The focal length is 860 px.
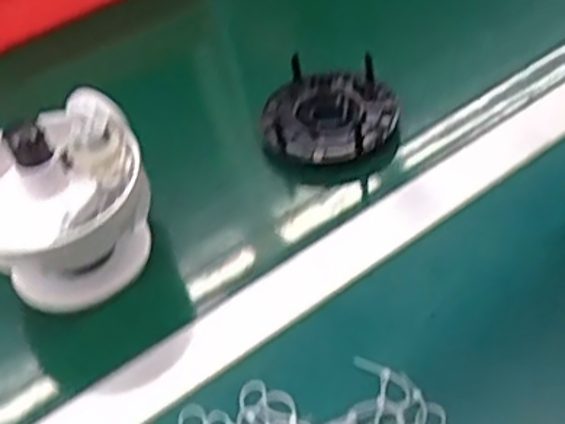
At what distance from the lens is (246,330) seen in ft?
1.875

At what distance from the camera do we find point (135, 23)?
897mm

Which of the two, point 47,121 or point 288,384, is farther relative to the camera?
point 47,121

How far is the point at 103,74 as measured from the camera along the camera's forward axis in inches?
37.85

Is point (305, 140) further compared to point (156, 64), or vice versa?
point (156, 64)

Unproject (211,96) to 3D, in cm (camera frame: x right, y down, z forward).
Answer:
(-8.2, -13.3, 99.5)

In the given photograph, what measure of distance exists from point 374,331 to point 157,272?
18.4 cm

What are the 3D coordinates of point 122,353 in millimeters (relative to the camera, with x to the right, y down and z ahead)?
(-112, 100, 609)

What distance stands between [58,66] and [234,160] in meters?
0.240

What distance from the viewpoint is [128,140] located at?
1.770 ft

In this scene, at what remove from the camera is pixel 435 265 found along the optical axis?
523 millimetres

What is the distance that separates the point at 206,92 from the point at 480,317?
0.565 meters

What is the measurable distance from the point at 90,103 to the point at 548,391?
1.060ft

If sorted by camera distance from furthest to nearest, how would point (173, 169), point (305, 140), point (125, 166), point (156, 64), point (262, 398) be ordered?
point (173, 169) → point (156, 64) → point (305, 140) → point (125, 166) → point (262, 398)

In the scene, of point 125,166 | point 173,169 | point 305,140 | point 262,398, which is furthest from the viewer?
point 173,169

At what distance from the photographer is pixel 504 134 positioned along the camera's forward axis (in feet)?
2.133

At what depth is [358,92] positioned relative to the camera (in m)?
0.626

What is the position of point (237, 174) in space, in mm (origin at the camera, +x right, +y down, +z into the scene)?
(-57, -47, 1087)

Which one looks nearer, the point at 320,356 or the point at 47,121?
the point at 320,356

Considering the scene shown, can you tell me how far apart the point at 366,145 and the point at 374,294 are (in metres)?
0.123

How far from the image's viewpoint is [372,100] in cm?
62.5

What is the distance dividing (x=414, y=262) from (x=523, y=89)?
0.199 m

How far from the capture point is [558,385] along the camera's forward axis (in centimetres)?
47.2
